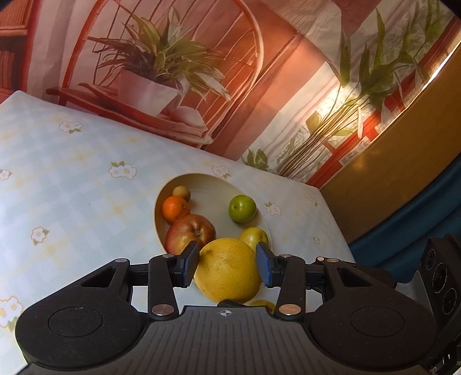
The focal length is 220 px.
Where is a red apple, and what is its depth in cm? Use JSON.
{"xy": [188, 228], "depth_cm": 23.4}
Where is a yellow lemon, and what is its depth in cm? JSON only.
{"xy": [226, 274], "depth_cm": 14.7}
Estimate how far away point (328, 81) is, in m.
0.45
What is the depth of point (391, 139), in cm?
59.1
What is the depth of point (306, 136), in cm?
59.9
